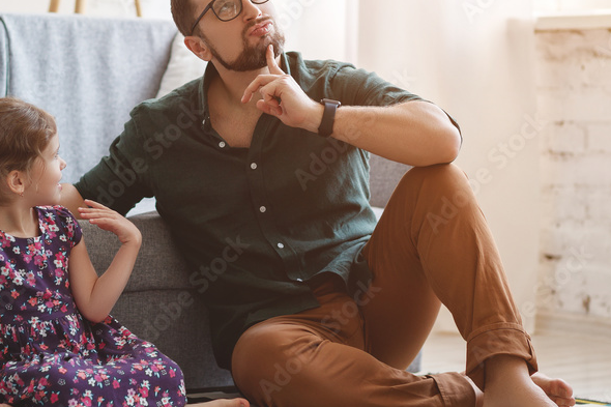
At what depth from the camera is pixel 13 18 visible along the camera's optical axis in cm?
265

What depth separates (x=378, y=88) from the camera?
1.86 m

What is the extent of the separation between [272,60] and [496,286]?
536 millimetres

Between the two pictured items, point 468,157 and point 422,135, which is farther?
point 468,157

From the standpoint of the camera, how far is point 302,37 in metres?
3.17

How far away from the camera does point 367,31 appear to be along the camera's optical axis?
304cm

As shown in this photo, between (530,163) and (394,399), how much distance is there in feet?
4.49

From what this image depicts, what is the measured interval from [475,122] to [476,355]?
136 centimetres

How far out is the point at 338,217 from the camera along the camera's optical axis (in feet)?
6.26

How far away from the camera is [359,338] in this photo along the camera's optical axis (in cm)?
185

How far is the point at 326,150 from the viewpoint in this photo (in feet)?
6.21

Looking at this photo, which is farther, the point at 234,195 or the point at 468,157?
the point at 468,157

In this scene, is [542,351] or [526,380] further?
[542,351]

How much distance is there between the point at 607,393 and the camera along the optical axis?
2261mm

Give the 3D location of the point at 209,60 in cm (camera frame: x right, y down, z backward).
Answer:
(-18, -27, -196)

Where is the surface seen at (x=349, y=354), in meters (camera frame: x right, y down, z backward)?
(0.07, 0.25, -1.75)

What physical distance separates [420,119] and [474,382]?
444 mm

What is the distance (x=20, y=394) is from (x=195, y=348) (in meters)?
0.50

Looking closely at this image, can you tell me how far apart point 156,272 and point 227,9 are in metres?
0.51

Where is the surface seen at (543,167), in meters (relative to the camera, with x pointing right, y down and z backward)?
(0.68, -0.11, -3.06)

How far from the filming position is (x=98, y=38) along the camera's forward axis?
9.01ft
